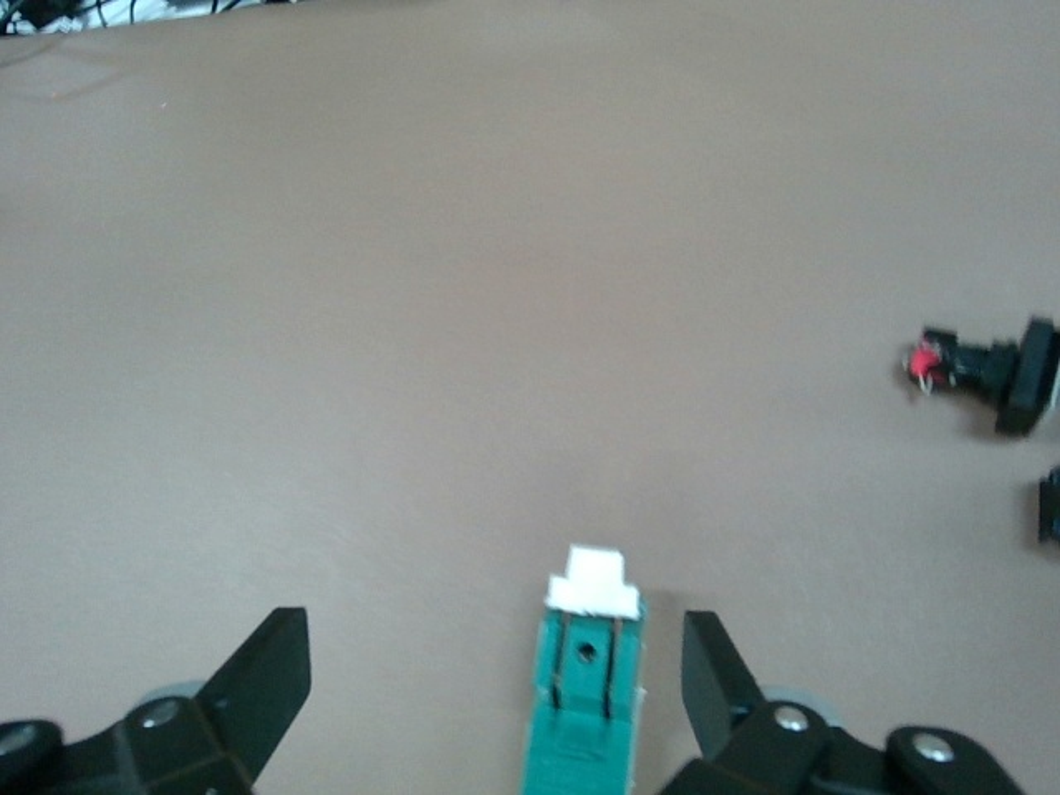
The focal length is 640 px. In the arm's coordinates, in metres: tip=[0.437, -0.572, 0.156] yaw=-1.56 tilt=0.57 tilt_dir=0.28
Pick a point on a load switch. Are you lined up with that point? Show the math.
Load switch: pixel (583, 699)
Spot straight below the gripper: (559, 675)
Gap right in the image ~ 0.009 m
Gap up in the image ~ -0.009 m
Image right, in the arm's axes = (cos(yaw), sin(yaw)) = (cos(-1.56), sin(-1.56)) = (0.011, -1.000)
Image up, in the arm's axes = (-sin(yaw), cos(yaw)) = (1.000, 0.011)
Move = gap right * image right + gap up * image up = 0.009 * (0.011, -1.000) + (-0.009) * (1.000, 0.011) = (-0.009, -0.009) m
Target = tip + move = (0.437, -0.572) + (-0.009, -0.009) = (0.428, -0.581) m
Length of the move = sqrt((-0.009)**2 + (-0.009)**2) = 0.013 m
Lined up (within 0.02 m)? 0.013 < 0.02, so yes
